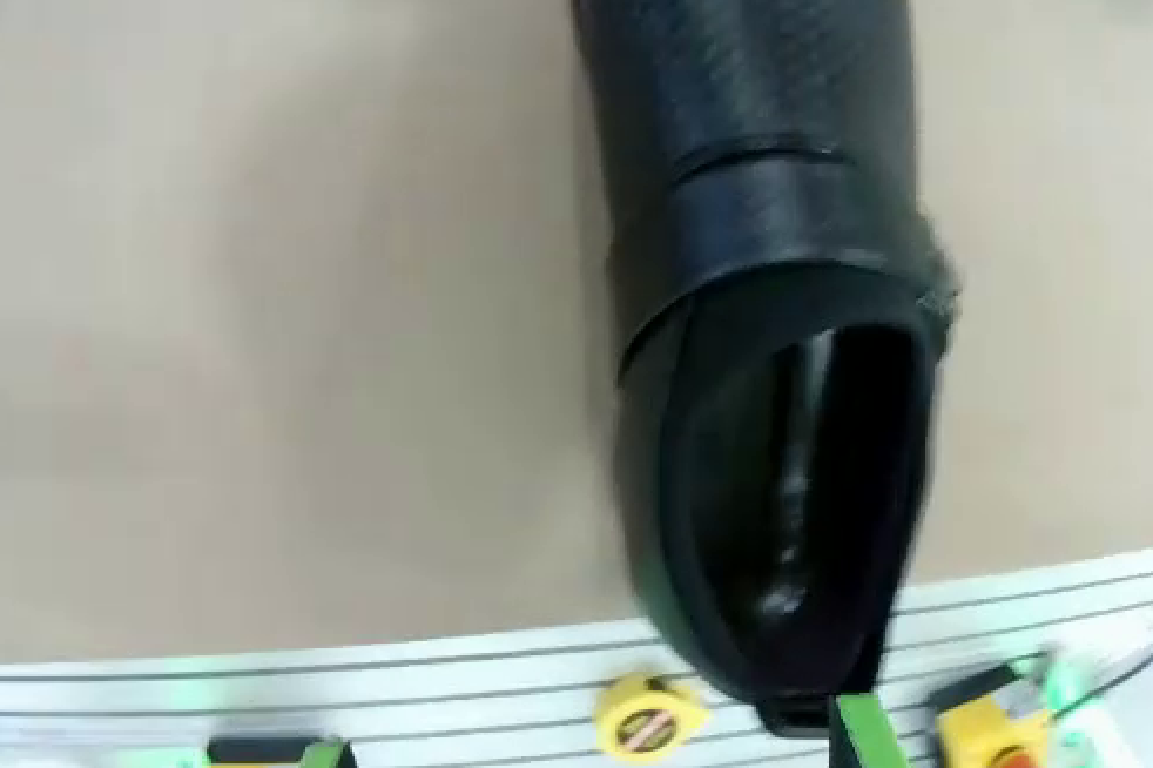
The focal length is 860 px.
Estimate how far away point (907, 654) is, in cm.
53.7
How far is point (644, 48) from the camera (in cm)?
16.4
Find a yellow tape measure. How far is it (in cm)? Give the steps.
Location: (649, 717)
Edge pixels: (603, 749), (682, 686)
Apparent size = sqrt((682 - 603)^2 + (749 - 686)^2) = 101 px
Physical size ≈ 6.1 cm
Depth = focal length * physical size / apparent size = 860 * 6.1 / 101 = 51.9 cm
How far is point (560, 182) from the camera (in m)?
0.22
